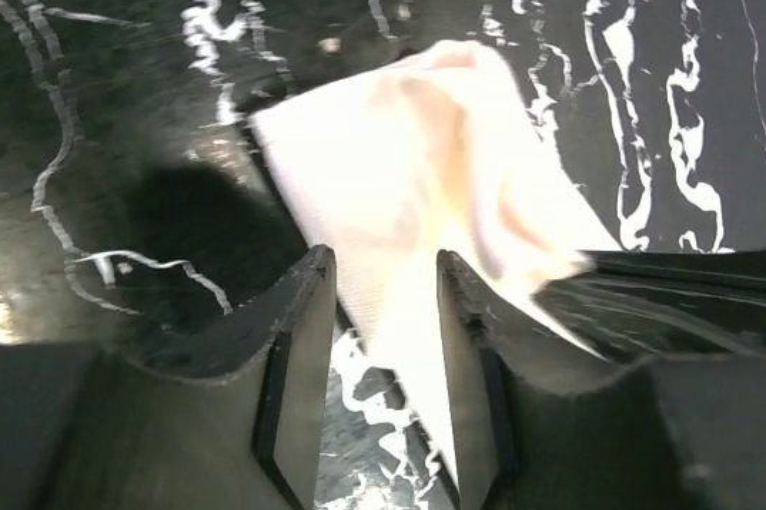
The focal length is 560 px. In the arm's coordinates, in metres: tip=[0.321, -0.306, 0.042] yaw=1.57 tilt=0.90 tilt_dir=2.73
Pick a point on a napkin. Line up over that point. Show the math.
Napkin: at (417, 153)
Spot straight below the gripper: (352, 250)
Error right in the picture ~ 0.018 m
Error up in the picture ~ 0.031 m
Picture right, in the arm's axes = (cos(yaw), sin(yaw)) = (cos(1.57), sin(1.57)) = (0.001, 1.000)
Picture up, in the arm's axes = (-sin(yaw), cos(yaw)) = (-1.000, 0.001)
Move = error right * picture right + error up * picture up = 0.018 * (0.001, 1.000) + 0.031 * (-1.000, 0.001) = (-0.031, 0.018) m
Target = tip + move = (0.321, -0.306) + (-0.031, 0.018) = (0.290, -0.288) m
Distance to move = sqrt((-0.031)**2 + 0.018**2) = 0.036 m
Lined up before moving (within 0.02 m)? 0.036 >= 0.02, so no
